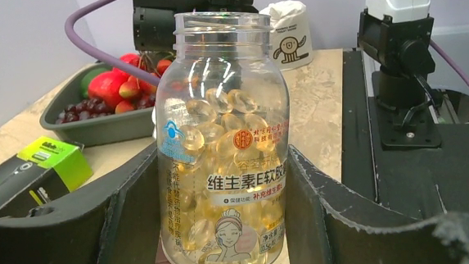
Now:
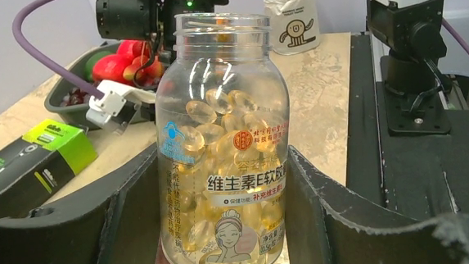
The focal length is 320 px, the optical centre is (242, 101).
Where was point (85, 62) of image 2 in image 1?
[80, 80]
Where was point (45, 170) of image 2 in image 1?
[40, 189]
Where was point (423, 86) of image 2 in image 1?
[414, 101]
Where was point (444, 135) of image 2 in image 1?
[435, 149]
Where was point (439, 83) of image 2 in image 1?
[430, 97]
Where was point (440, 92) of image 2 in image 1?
[431, 106]
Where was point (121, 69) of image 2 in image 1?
[117, 86]
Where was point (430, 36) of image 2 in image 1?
[420, 52]
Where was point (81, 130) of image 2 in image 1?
[77, 148]
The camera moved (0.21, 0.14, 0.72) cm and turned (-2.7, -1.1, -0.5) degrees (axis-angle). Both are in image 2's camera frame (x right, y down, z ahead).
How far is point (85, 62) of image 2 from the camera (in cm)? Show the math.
In image 1: (80, 80)
Lens distortion: small
With the camera's turn undone = (80, 80) rotated by (2.7, 1.1, 0.5) degrees = (87, 64)
Disparity in x = 87 - 85 = 2 px, too small to triangulate
Depth by eye ~ 66.5 cm
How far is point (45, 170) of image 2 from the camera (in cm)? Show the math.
In image 1: (40, 189)
Lens distortion: small
With the camera's turn undone = (40, 189) rotated by (2.7, 1.1, 0.5) degrees = (50, 170)
Disparity in x = 50 - 45 = 5 px, too small to triangulate
Depth by eye ~ 42.0 cm
